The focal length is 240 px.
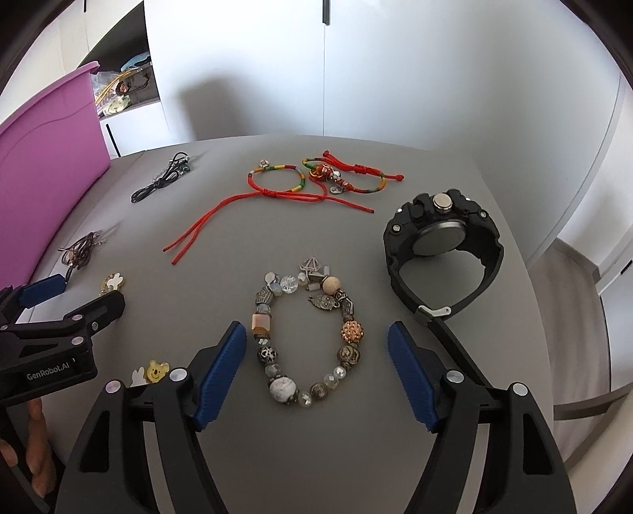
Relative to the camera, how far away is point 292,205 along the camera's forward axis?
0.176 meters

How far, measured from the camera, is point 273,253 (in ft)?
0.491

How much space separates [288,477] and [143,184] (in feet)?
0.974

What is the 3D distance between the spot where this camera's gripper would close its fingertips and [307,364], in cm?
2.1

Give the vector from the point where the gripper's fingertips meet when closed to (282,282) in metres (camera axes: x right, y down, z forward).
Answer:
(-0.021, -0.030, 0.004)

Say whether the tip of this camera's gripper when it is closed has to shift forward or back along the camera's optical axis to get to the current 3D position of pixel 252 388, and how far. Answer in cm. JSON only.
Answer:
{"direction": "back", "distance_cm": 2.6}

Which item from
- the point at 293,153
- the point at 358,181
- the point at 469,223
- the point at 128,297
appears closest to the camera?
the point at 469,223

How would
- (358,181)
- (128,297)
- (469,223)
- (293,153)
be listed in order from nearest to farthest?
(469,223), (128,297), (358,181), (293,153)

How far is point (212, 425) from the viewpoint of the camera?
0.297ft

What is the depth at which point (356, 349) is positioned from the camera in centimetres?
11.0

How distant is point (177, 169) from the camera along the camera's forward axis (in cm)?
20.9

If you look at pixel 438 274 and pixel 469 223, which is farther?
pixel 438 274

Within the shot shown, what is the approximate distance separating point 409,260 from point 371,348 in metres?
0.062

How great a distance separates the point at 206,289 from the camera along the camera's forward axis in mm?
134

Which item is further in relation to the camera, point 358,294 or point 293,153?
point 293,153

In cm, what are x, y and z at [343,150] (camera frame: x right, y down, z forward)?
(2.6, -12.1, 22.6)

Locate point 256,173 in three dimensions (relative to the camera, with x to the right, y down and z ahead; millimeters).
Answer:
(-56, -86, 202)

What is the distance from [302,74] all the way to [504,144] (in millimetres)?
360

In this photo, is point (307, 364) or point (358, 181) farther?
point (358, 181)

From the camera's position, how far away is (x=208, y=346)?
0.115m

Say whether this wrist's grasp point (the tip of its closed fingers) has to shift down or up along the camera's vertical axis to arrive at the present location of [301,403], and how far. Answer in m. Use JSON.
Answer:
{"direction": "down", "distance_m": 0.024}

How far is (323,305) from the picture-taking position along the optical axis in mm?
128

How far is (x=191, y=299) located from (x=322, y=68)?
402 millimetres

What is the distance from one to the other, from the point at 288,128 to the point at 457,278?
17.03 inches

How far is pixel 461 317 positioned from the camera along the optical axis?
0.124 meters

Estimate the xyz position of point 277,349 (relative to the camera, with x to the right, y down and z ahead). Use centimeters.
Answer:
(-2.0, 4.0, 11.5)

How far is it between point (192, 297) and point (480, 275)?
187mm
